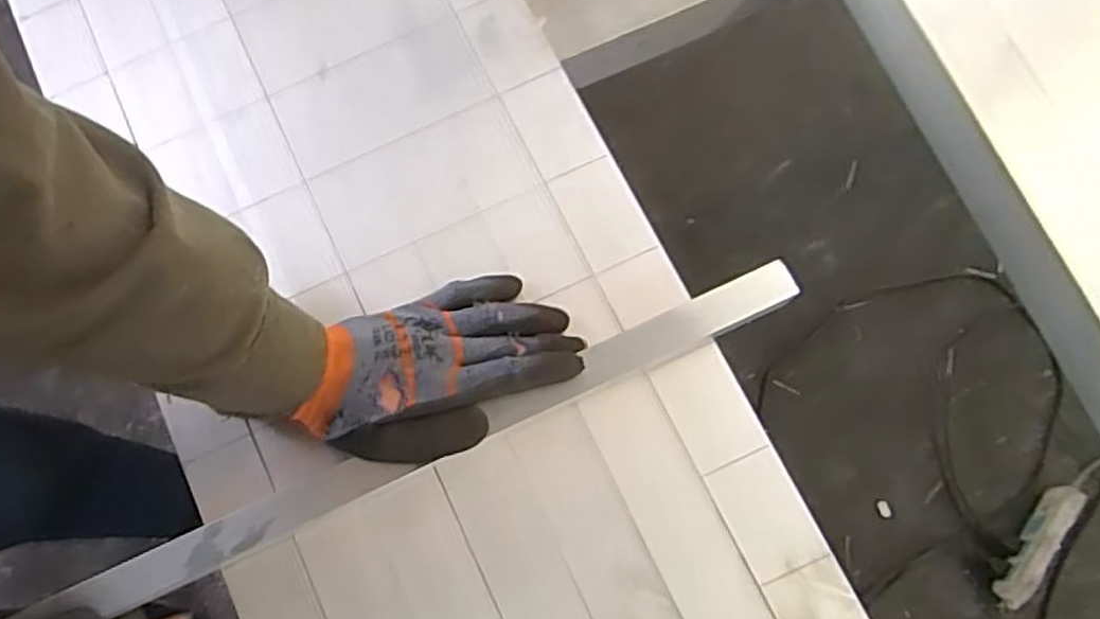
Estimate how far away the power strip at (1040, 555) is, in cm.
110.5
